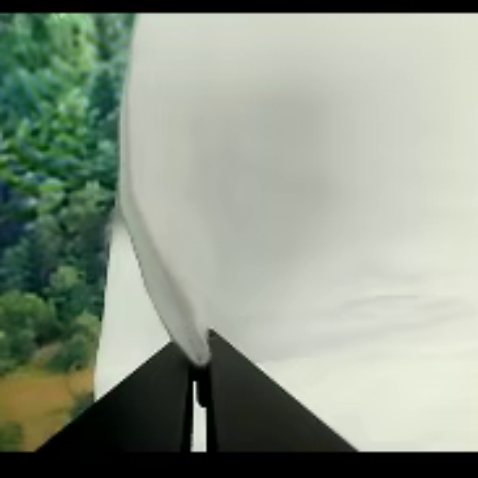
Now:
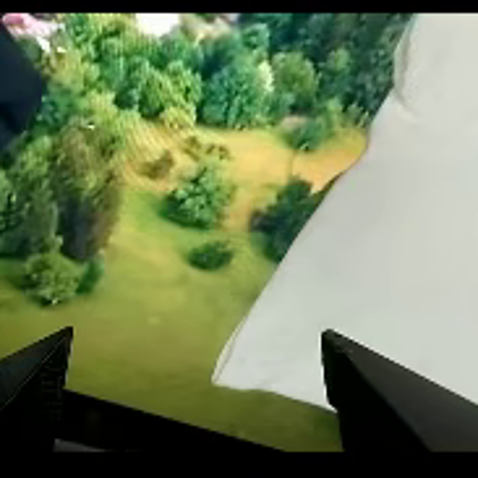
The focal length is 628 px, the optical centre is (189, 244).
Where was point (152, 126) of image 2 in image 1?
out of view
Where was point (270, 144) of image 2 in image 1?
[32, 380]
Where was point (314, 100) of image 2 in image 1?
[59, 324]
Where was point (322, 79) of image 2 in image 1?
[57, 302]
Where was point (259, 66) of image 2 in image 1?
out of view
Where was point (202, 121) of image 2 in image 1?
out of view
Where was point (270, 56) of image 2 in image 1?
out of view
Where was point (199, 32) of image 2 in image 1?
out of view
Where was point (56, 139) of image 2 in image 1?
out of view
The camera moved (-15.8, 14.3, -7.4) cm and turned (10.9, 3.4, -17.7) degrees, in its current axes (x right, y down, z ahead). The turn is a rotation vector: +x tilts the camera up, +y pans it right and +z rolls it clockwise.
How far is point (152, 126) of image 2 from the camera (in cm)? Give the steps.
In image 1: out of view, so can't triangulate
Depth ≈ 33.1 cm
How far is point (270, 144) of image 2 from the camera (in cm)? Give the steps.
In image 1: (32, 380)
Lens distortion: small
Corrected for the turn = (32, 380) rotated by (-10.9, -3.4, 17.7) degrees = (-73, 448)
Parallax in x = -73 − 270 = -343 px
Pixels from centre = -73 − 189 = -262 px
Depth = (focal length × move right − pixels from centre × move ahead) / parallax = (628 × (-15.8) − (-262) × (-7.4)) / (-343) = (-9922.4 − 1938.8) / (-343) = -11861.2 / (-343) = 34.6 cm
